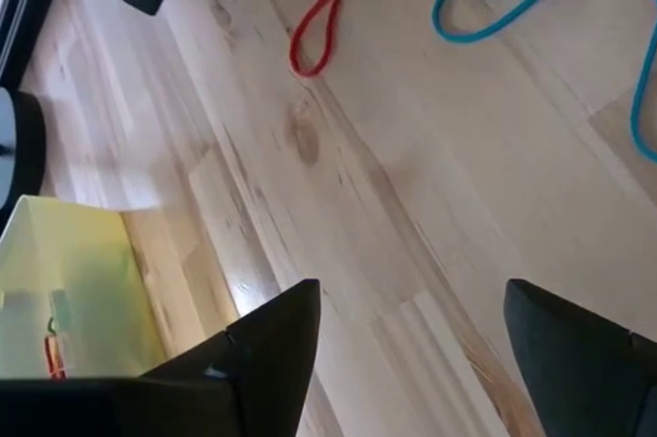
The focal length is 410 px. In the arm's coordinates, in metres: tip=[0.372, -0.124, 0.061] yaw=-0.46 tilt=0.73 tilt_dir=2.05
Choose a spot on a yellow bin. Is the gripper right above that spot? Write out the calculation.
Yellow bin: pixel (66, 316)
Going straight down, the gripper lands at: (514, 284)
Gap right in the picture: about -0.293 m
Gap up in the picture: about -0.030 m
Picture right, in the arm's axes = (cos(yaw), sin(yaw)) = (cos(-0.46), sin(-0.46)) = (0.896, -0.444)
Picture up, in the arm's axes = (-sin(yaw), cos(yaw)) = (0.444, 0.896)
Move = gap right * picture right + gap up * picture up = -0.293 * (0.896, -0.444) + (-0.030) * (0.444, 0.896) = (-0.276, 0.103) m
New position = tip + move = (0.372, -0.124) + (-0.276, 0.103) = (0.096, -0.021) m
Distance to move = sqrt((-0.276)^2 + 0.103^2) = 0.295 m
Lined up (within 0.02 m)? 0.295 >= 0.02, so no
